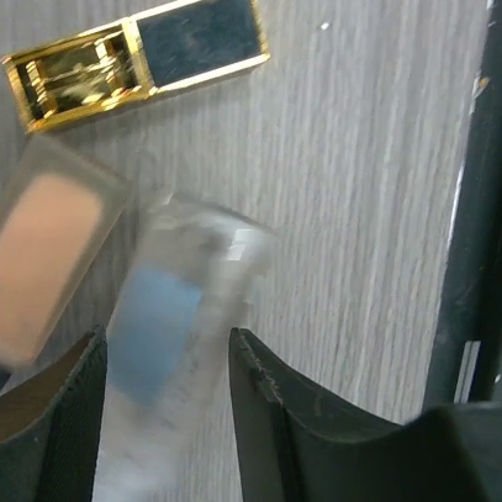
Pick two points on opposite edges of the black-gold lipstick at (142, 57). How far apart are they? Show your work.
Physical size ≈ 7.3 cm
Endpoints: (15, 98), (260, 20)
Size in pixels = √((260 − 15)² + (98 − 20)²) = 257 px
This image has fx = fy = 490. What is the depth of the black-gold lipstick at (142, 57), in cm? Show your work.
Depth = focal length × physical size / size in pixels = 490 × 7.3 / 257 = 13.9 cm
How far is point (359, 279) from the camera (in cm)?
18.4
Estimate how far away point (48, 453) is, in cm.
8.2
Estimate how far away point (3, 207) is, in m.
0.14
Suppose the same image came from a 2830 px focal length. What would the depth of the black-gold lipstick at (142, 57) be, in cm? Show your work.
Depth = focal length × physical size / size in pixels = 2830 × 7.3 / 257 = 80.4 cm
